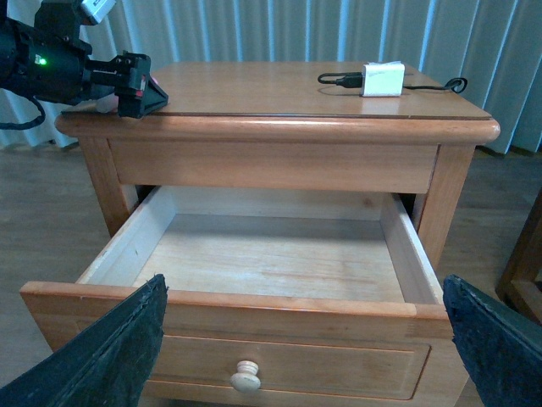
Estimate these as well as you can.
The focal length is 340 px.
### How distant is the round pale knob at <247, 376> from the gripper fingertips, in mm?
209 millimetres.

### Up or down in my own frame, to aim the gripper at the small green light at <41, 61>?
Up.

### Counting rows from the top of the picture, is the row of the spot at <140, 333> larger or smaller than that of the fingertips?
Larger.

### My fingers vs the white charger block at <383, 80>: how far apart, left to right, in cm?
Right: 12.7 centimetres.

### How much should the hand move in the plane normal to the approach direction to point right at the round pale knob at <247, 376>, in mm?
Left: 28 millimetres, then down: 186 millimetres.

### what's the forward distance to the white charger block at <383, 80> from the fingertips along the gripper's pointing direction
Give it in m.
0.357 metres.

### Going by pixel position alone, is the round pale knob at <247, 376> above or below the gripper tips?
Below.

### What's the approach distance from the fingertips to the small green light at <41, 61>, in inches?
8.9 inches.

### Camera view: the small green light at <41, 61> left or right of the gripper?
Left.

